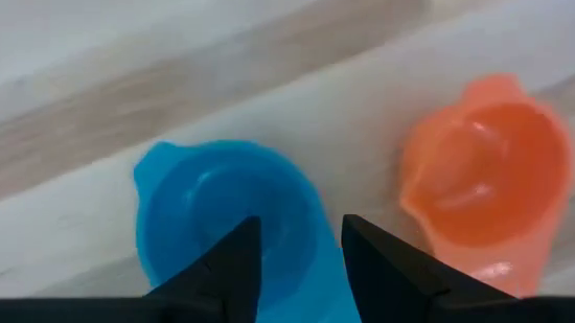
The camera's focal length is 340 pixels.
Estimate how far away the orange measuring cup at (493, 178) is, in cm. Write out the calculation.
Physical span ≈ 6.6 cm
Edge pixels: (406, 147), (566, 204)
Span in the image = √((566 − 406)² + (204 − 147)²) = 170 px
Depth = focal length × physical span / span in the image = 340 × 6.6 / 170 = 13.2 cm
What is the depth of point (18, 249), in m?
0.15
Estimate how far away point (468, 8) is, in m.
0.14
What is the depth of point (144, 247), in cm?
12.1
